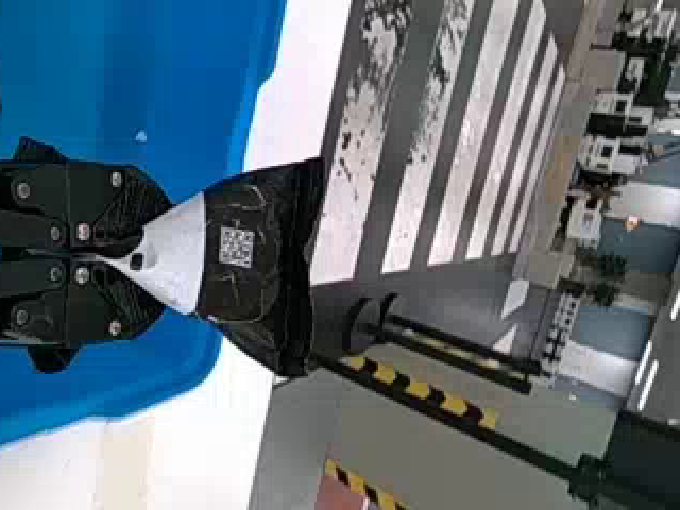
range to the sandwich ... not in view
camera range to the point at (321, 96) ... 0.447 meters
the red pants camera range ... no red pants in view
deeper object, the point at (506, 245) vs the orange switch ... not in this picture
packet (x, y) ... (264, 264)
